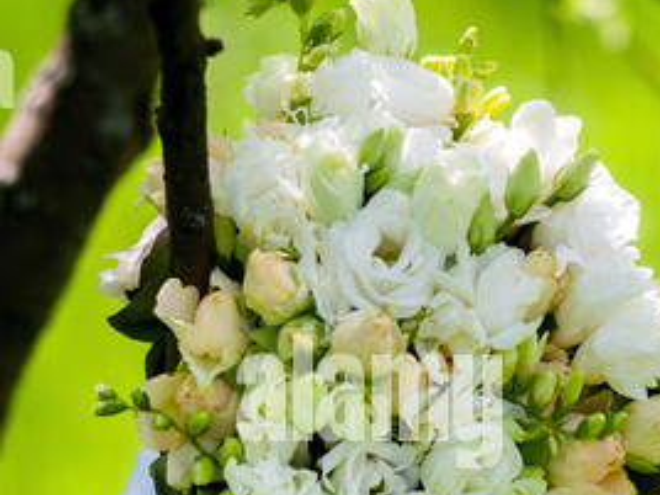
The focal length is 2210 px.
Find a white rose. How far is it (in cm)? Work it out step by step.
Pixel: (373, 262)
Edge pixels: (311, 289), (422, 240)
Size in the image = sqrt((422 - 311)^2 + (289 - 240)^2) = 121 px
Real size: about 4.9 cm
Distance from the camera = focal length * real size / size in the image = 2210 * 4.9 / 121 = 89.5 cm
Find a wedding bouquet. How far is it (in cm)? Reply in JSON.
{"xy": [395, 358], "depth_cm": 89.0}
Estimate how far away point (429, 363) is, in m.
0.897
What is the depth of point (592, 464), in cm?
92.3
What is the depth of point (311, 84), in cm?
95.0
